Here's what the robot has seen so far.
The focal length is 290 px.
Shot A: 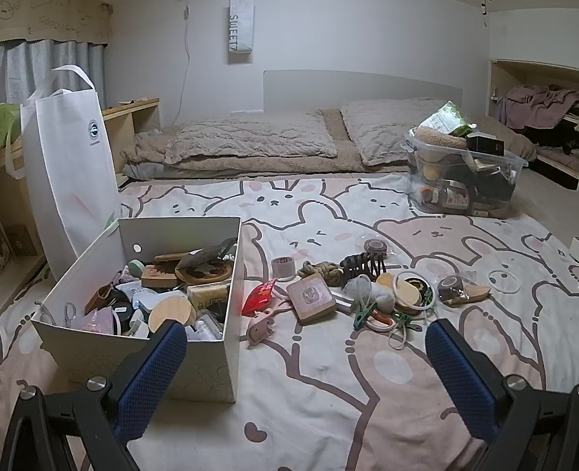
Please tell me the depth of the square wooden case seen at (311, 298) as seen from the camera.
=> roughly 45.2 centimeters
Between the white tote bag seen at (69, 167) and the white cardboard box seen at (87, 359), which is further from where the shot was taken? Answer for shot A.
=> the white tote bag
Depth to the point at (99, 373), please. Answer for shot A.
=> roughly 27.4 centimeters
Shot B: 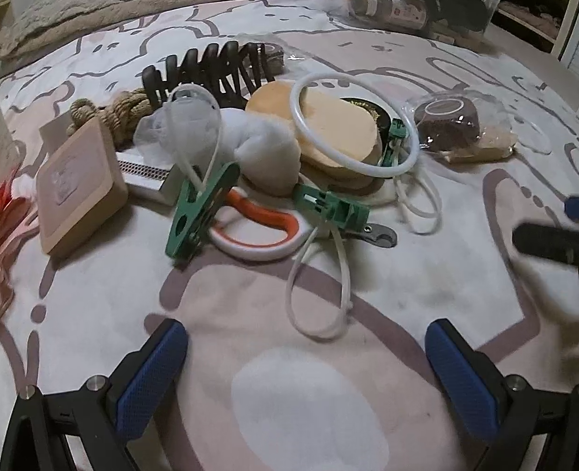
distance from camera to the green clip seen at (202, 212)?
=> roughly 12.6 centimeters
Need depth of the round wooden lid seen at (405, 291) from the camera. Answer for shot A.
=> roughly 44.1 centimeters
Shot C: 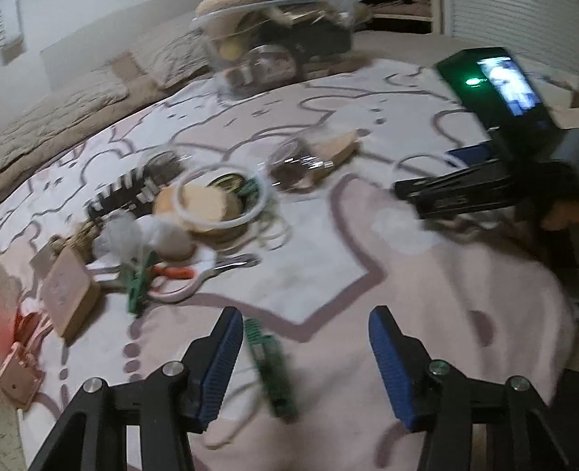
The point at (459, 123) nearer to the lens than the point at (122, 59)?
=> yes
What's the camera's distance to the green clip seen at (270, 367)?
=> roughly 13.6 centimeters
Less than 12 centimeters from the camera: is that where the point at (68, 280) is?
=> no
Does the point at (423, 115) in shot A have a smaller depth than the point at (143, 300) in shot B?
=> no
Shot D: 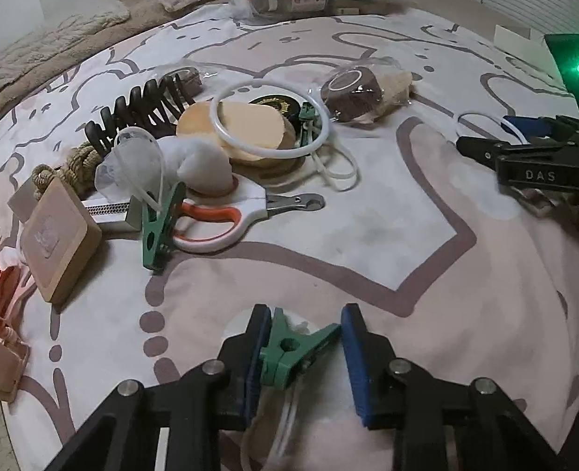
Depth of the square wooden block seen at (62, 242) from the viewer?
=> roughly 14.2 centimeters
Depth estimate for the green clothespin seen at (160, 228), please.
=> roughly 15.0 centimeters
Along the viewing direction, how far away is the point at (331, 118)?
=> roughly 21.3 centimeters
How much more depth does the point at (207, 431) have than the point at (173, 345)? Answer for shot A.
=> roughly 16.6 centimeters
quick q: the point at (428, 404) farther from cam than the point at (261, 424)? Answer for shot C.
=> no
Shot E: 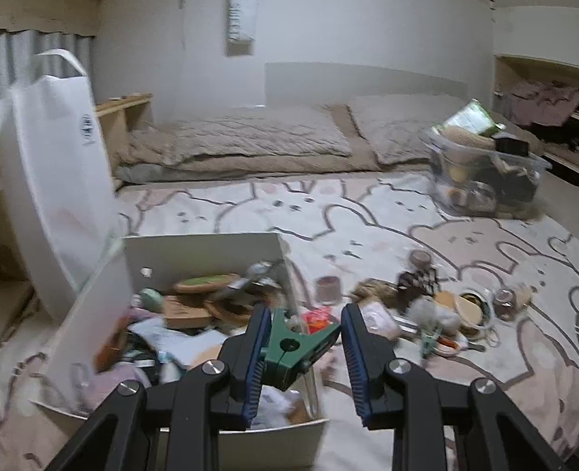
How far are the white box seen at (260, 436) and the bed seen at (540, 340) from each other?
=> roughly 45.6 centimeters
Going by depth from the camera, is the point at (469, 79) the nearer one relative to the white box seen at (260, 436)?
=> no
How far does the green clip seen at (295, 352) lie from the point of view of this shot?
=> roughly 10.0 centimeters
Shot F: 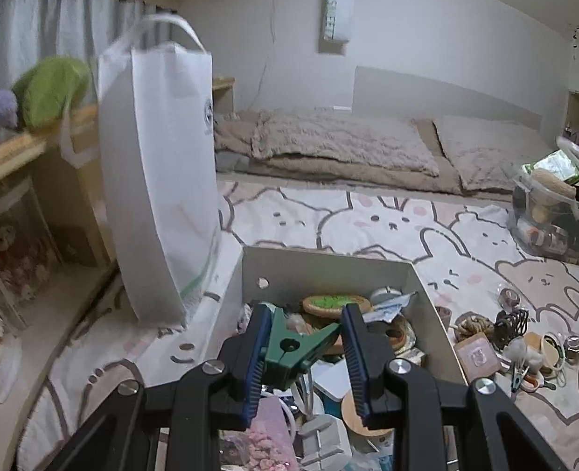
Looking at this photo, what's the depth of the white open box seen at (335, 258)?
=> roughly 42.3 centimeters
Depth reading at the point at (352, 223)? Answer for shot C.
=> roughly 22.3 centimeters
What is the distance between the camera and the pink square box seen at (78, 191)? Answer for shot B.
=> roughly 12.5 centimeters
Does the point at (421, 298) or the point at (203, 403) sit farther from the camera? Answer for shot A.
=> the point at (421, 298)
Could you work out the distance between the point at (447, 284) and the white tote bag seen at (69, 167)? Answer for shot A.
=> roughly 73.4 centimeters
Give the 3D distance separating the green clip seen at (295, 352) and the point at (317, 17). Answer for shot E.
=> roughly 145.4 centimeters
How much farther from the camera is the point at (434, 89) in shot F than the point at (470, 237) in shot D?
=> 98.7 centimeters
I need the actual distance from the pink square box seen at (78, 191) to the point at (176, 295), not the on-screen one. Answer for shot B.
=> roughly 8.4 centimeters
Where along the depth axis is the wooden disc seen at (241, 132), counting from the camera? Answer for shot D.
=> roughly 17.4 centimeters
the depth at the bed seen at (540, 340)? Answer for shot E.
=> roughly 31.2 centimeters
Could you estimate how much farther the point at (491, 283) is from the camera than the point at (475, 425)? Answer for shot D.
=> roughly 7.5 centimeters
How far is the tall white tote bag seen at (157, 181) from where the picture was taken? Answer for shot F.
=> roughly 31.1 centimeters
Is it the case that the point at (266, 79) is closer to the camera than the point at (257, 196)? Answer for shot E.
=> no
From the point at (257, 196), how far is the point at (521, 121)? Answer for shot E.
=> roughly 154.0 centimeters
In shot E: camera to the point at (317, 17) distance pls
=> roughly 107.2 centimeters
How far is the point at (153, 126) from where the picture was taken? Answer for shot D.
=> roughly 19.7 centimeters
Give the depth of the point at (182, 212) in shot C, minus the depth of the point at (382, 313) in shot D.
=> 9.7 centimeters
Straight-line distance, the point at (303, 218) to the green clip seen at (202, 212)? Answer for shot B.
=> roughly 4.8 centimeters
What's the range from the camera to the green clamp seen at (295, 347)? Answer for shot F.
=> roughly 10.7 centimeters
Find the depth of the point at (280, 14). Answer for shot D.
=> roughly 44.1 centimeters
